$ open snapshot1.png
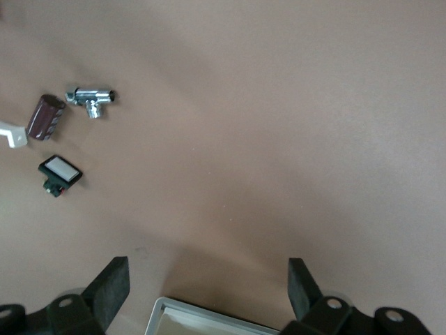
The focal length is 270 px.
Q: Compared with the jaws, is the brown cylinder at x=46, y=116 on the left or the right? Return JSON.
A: {"result": "left"}
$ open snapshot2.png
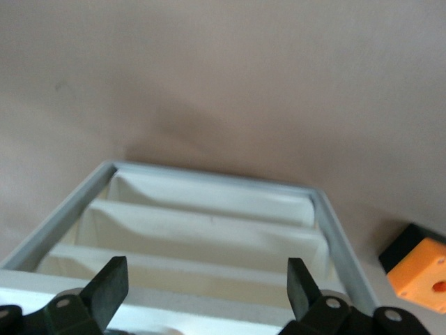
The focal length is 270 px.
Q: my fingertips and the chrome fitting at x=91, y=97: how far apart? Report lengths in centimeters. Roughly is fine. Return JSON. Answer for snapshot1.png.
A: {"result_cm": 29}
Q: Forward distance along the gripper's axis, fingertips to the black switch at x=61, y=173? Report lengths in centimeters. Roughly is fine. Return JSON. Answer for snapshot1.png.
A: {"result_cm": 23}
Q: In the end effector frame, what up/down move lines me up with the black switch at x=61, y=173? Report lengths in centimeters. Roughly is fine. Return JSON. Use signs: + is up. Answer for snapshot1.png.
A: {"up_cm": 4}
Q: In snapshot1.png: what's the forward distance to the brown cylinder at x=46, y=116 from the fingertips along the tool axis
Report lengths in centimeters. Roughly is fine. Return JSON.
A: {"result_cm": 21}
